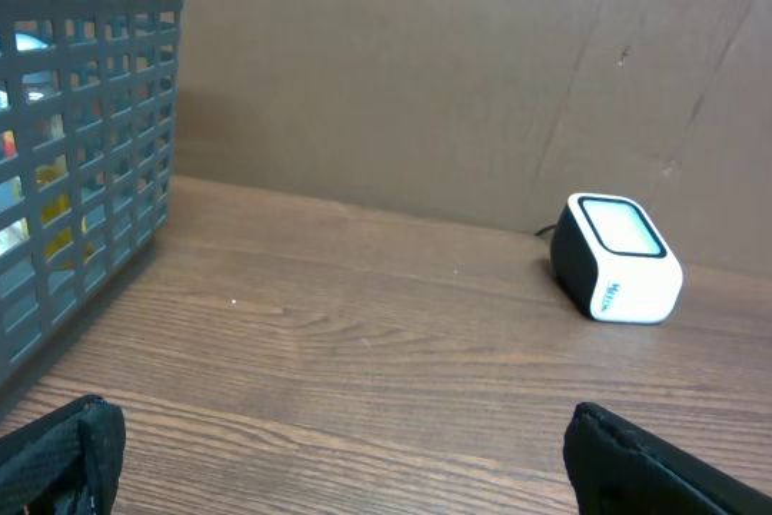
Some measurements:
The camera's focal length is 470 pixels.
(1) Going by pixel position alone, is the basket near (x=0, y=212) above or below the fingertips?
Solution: In the image, the basket near (x=0, y=212) is above the fingertips.
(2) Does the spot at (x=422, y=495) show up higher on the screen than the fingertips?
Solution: No.
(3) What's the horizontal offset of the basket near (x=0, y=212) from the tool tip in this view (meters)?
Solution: Roughly 0.17 m to the left for the basket.
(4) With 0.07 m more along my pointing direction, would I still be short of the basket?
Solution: Yes
